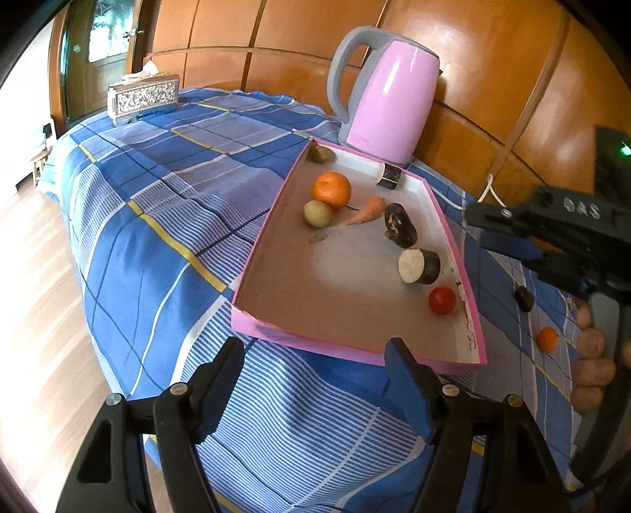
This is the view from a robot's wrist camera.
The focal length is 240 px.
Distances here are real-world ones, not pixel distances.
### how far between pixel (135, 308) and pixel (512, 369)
38.0 cm.

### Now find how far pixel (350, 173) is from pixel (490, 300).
26.0 cm.

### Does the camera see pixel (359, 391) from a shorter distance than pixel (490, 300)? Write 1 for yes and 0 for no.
1

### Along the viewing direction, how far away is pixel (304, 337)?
12.8 cm.

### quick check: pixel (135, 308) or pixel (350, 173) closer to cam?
Pixel (135, 308).

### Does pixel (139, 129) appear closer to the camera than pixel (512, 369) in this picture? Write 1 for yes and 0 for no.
0

